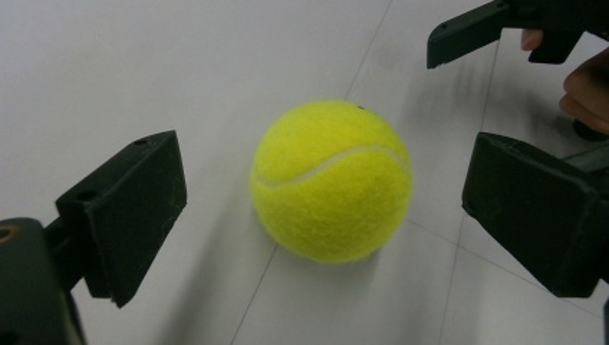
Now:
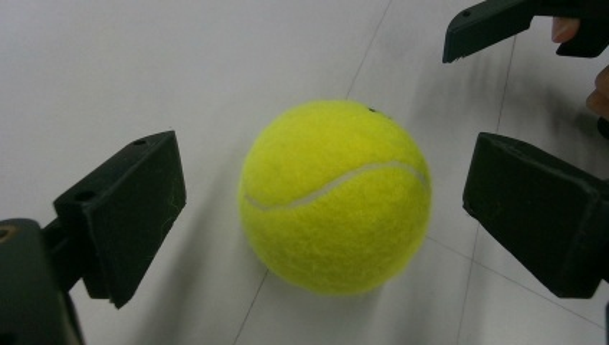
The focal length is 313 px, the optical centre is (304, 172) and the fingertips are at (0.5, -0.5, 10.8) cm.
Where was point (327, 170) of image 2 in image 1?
[323, 152]
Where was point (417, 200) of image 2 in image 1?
[397, 177]
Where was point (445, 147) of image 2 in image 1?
[433, 146]
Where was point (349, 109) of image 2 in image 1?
[342, 106]
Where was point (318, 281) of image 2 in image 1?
[317, 244]
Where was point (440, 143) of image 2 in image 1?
[428, 142]
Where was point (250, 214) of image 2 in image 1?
[261, 192]
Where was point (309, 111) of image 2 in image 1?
[309, 108]
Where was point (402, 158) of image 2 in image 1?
[384, 144]
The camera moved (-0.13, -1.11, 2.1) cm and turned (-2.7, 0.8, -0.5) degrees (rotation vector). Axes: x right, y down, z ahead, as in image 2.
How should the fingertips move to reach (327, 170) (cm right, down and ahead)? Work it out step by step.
Same point in image 1: (323, 152)
Lens distortion: small
Corrected for the turn = (323, 152) rotated by (2.7, -0.8, 0.5) degrees = (319, 137)
Disparity in y = 137 - 170 = -33 px
Pixels from centre = 137 - 172 = -35 px
Depth = (focal length * move down - pixels from centre * move ahead) / disparity = (313 * (-1.11) - (-35) * 2.1) / (-33) = (-347.43 - (-73.5)) / (-33) = -273.93 / (-33) = 8.3 cm
Right of the camera = (x - centre x) * depth / focal length = (327 - 304) * 8.3 / 313 = 0.6 cm
Down from the camera = (y - centre y) * depth / focal length = (170 - 172) * 8.3 / 313 = -0.1 cm
From the fingertips = (right, down, depth) - fingertips = (0.6, -0.1, 8.3) - (0.5, -0.5, 10.8) = (0.1, 0.4, -2.5) cm
Between the fingers? yes
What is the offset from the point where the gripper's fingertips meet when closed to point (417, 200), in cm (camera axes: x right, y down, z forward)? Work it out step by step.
Same point in image 1: (397, 177)
Lens distortion: small
Corrected for the turn = (397, 177) rotated by (2.7, -0.8, 0.5) degrees = (392, 163)
Disparity in y = 163 - 200 = -37 px
Pixels from centre = 163 - 172 = -9 px
Depth = (focal length * move down - pixels from centre * move ahead) / disparity = (313 * (-1.11) - (-9) * 2.1) / (-37) = (-347.43 - (-18.9)) / (-37) = -328.53 / (-37) = 8.9 cm
Right of the camera = (x - centre x) * depth / focal length = (417 - 304) * 8.9 / 313 = 3.2 cm
Down from the camera = (y - centre y) * depth / focal length = (200 - 172) * 8.9 / 313 = 0.8 cm
From the fingertips = (right, down, depth) - fingertips = (3.2, 0.8, 8.9) - (0.5, -0.5, 10.8) = (2.7, 1.3, -1.9) cm
Between the fingers? maybe
